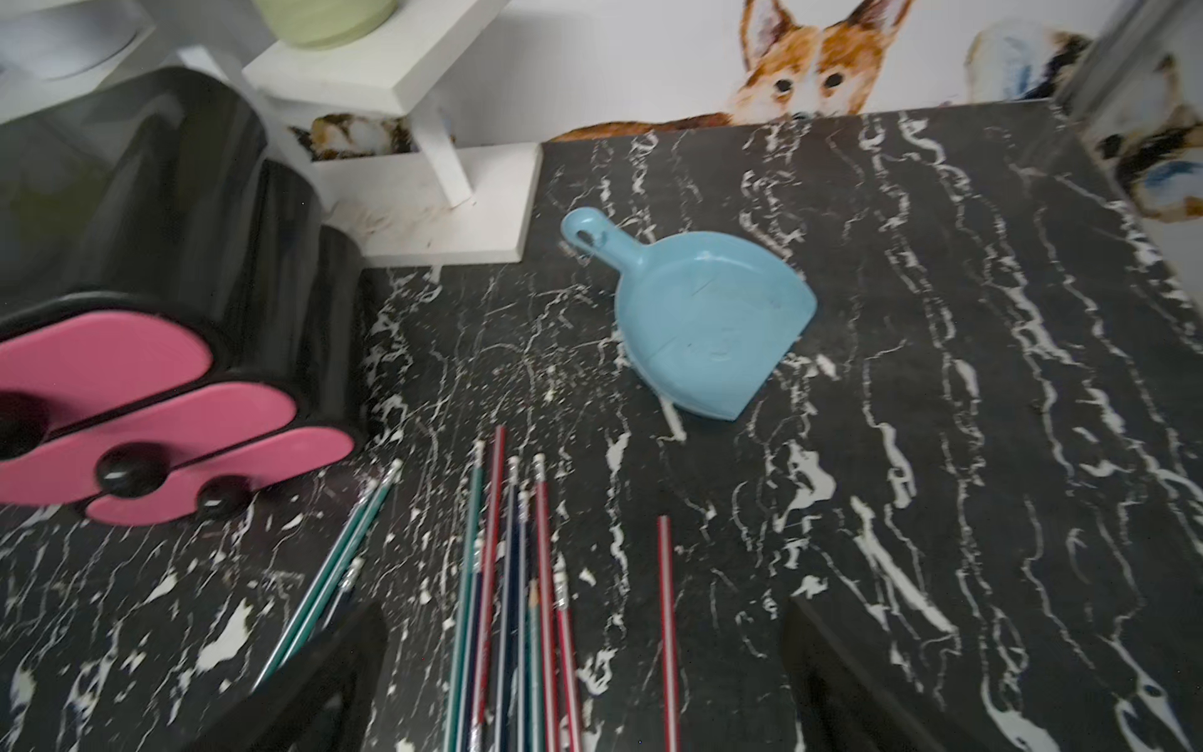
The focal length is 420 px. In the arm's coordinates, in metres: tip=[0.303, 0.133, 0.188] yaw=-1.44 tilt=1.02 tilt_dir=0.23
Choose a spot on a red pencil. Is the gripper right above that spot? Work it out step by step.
Red pencil: pixel (499, 432)
Spot straight below the gripper: (636, 643)
Gap right in the image ≈ -0.094 m
Gap up in the image ≈ 0.126 m
Image right, in the arm's axes = (cos(yaw), sin(yaw)) = (cos(-1.44), sin(-1.44)) = (0.130, -0.991)
Image up, in the arm's axes = (-sin(yaw), cos(yaw)) = (0.991, 0.130)
Move = gap right × image right + gap up × image up = -0.094 × (0.130, -0.991) + 0.126 × (0.991, 0.130) = (0.113, 0.110) m
Target = tip + move = (0.303, 0.133) + (0.113, 0.110) = (0.416, 0.243) m
Distance to move = √(0.113² + 0.110²) = 0.158 m
Lined up (within 0.02 m)? 0.158 ≥ 0.02, so no
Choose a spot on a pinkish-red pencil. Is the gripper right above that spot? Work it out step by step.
Pinkish-red pencil: pixel (661, 523)
Spot straight below the gripper: (636, 643)
Gap right in the image ≈ 0.020 m
Gap up in the image ≈ 0.062 m
Image right, in the arm's axes = (cos(yaw), sin(yaw)) = (cos(-1.44), sin(-1.44)) = (0.130, -0.991)
Image up, in the arm's axes = (-sin(yaw), cos(yaw)) = (0.991, 0.130)
Move = gap right × image right + gap up × image up = 0.020 × (0.130, -0.991) + 0.062 × (0.991, 0.130) = (0.064, -0.012) m
Target = tip + move = (0.303, 0.133) + (0.064, -0.012) = (0.367, 0.121) m
Distance to move = √(0.064² + (-0.012)²) = 0.065 m
Lined up (within 0.02 m)? 0.065 ≥ 0.02, so no
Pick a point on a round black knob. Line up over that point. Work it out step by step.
Round black knob: pixel (131, 468)
Spot straight below the gripper: (636, 643)
Gap right in the image ≈ -0.268 m
Gap up in the image ≈ 0.076 m
Image right, in the arm's axes = (cos(yaw), sin(yaw)) = (cos(-1.44), sin(-1.44)) = (0.130, -0.991)
Image up, in the arm's axes = (-sin(yaw), cos(yaw)) = (0.991, 0.130)
Move = gap right × image right + gap up × image up = -0.268 × (0.130, -0.991) + 0.076 × (0.991, 0.130) = (0.040, 0.275) m
Target = tip + move = (0.303, 0.133) + (0.040, 0.275) = (0.343, 0.408) m
Distance to move = √(0.040² + 0.275²) = 0.278 m
Lined up already (within 0.02 m)? 0.278 ≥ 0.02, so no
